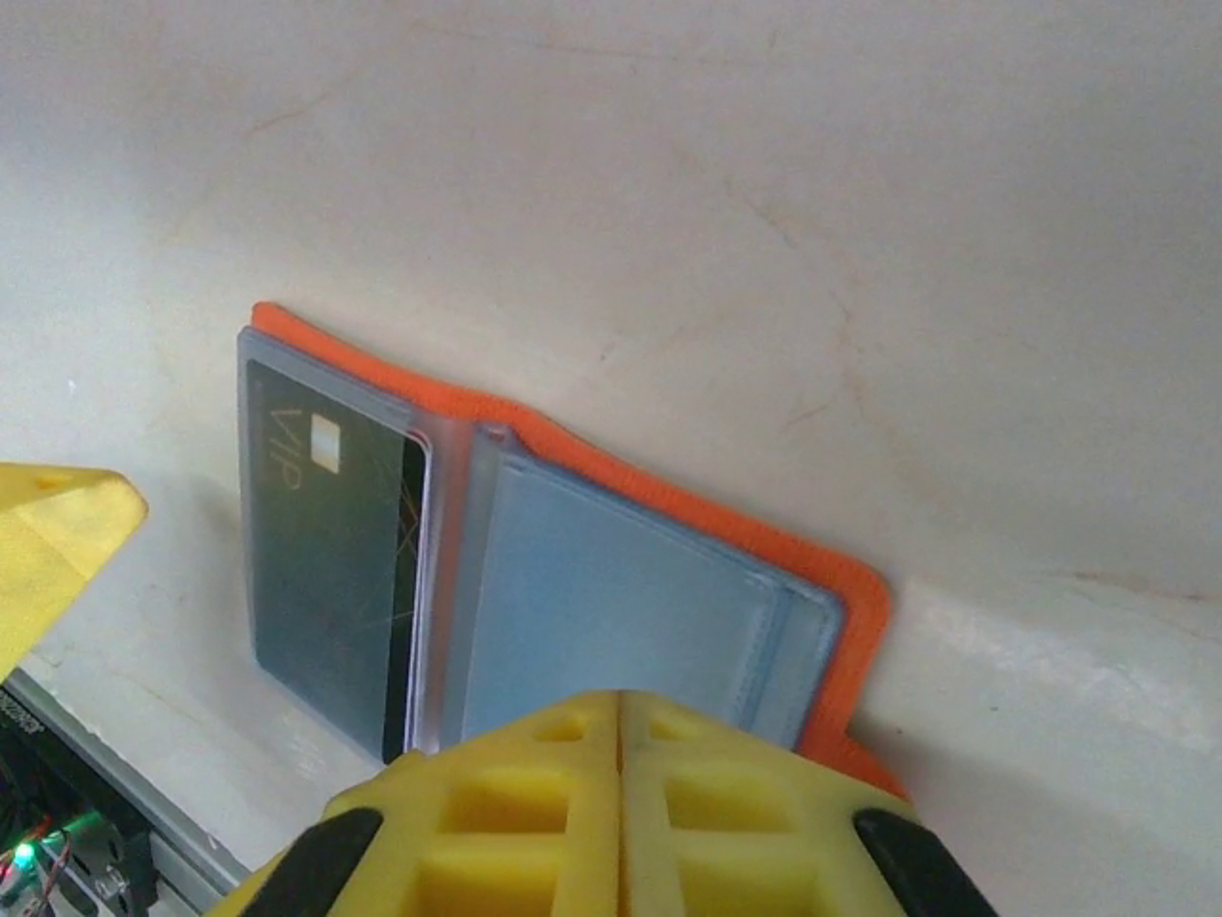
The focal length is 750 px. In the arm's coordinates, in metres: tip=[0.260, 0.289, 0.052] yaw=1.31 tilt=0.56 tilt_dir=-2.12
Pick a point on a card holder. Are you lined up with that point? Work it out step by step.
Card holder: pixel (631, 575)
Spot straight below the gripper: (720, 615)
Offset right in the image ~ -0.016 m
Offset up in the image ~ 0.003 m
Image right, in the arm's axes = (cos(yaw), sin(yaw)) = (cos(1.31), sin(1.31)) = (0.258, 0.966)
Image up, in the arm's axes = (-sin(yaw), cos(yaw)) = (-0.966, 0.258)
Move = offset right * image right + offset up * image up = -0.016 * (0.258, 0.966) + 0.003 * (-0.966, 0.258) = (-0.007, -0.015) m
Goal = tip + move = (0.260, 0.289) + (-0.007, -0.015) = (0.253, 0.274) m
Distance to move = sqrt((-0.007)**2 + (-0.015)**2) = 0.017 m
Lined up (within 0.02 m)? 0.017 < 0.02, so yes
